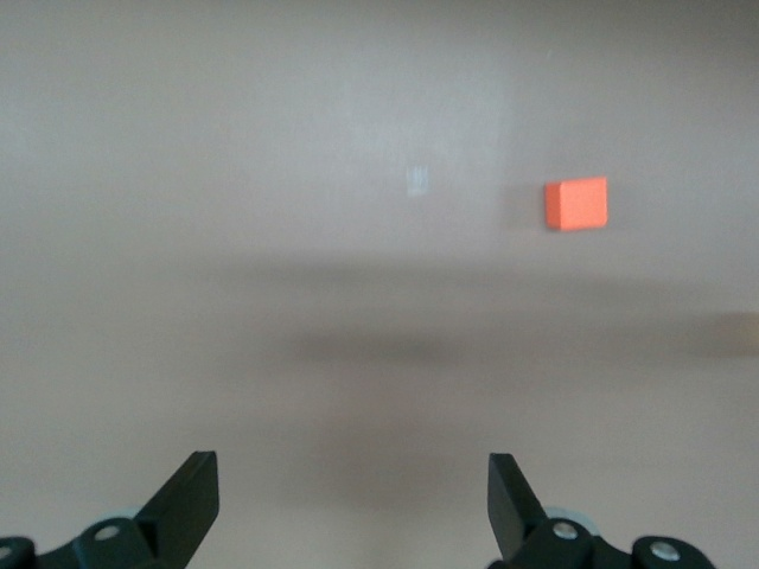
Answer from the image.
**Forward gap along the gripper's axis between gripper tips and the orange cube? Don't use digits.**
Three hundred thirty-seven millimetres

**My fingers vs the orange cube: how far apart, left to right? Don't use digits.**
Right by two hundred fifteen millimetres

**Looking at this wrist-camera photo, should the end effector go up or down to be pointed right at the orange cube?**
Up

